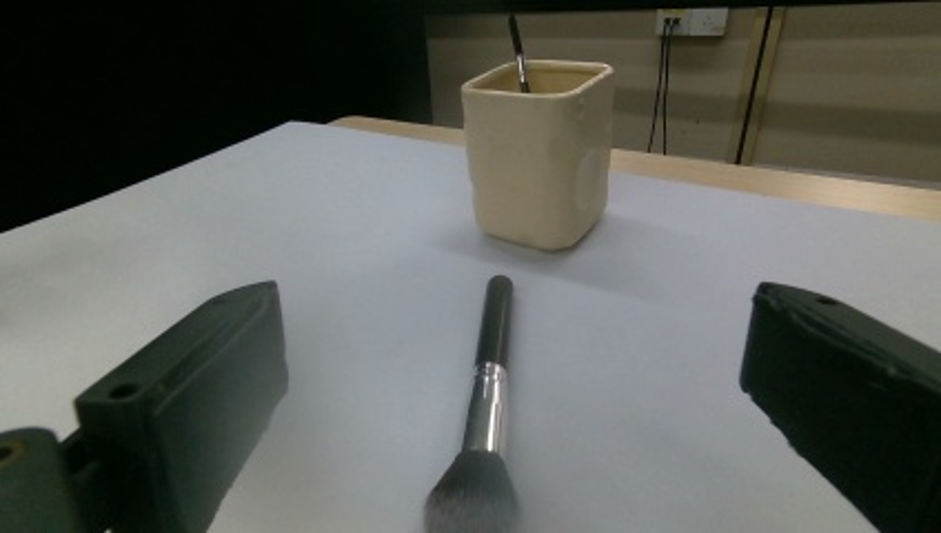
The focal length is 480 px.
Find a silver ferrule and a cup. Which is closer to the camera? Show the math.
Silver ferrule: at (484, 431), depth: about 20.0 cm
Cup: at (538, 132), depth: about 28.2 cm
Depths: 20.0 < 28.2
Closer: silver ferrule
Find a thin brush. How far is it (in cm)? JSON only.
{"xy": [513, 29], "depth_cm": 34.2}
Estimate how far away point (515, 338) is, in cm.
26.7
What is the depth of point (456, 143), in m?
0.598
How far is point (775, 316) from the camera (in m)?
0.079
